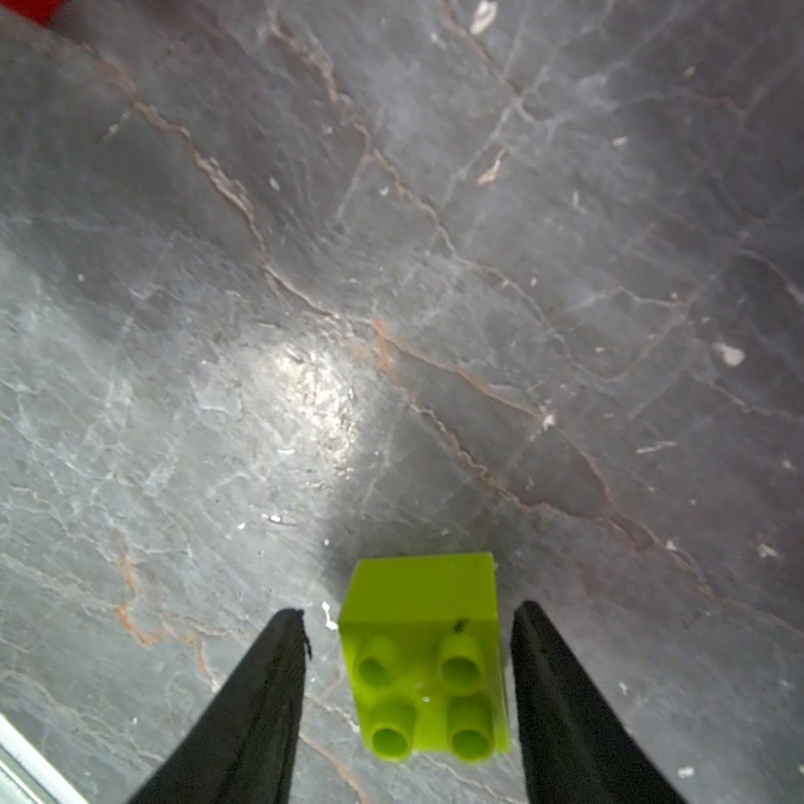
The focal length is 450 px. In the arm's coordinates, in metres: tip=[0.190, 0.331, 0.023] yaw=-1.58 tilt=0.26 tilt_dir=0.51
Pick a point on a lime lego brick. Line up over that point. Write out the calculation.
Lime lego brick: pixel (420, 610)
Where the gripper would land: (406, 647)
Offset right in the image ≈ 0.003 m
Offset up in the image ≈ 0.013 m
Image right, in the arm's axes = (cos(yaw), sin(yaw)) = (cos(-1.58), sin(-1.58)) = (-0.009, -1.000)
Image up, in the arm's axes = (-sin(yaw), cos(yaw)) = (1.000, -0.009)
Move = offset right * image right + offset up * image up = 0.003 * (-0.009, -1.000) + 0.013 * (1.000, -0.009) = (0.013, -0.003) m
New position = tip + move = (0.190, 0.331) + (0.013, -0.003) = (0.203, 0.328) m
Distance to move = sqrt(0.013^2 + (-0.003)^2) = 0.013 m
Lined up to begin with (within 0.02 m)? 0.013 < 0.02, so yes
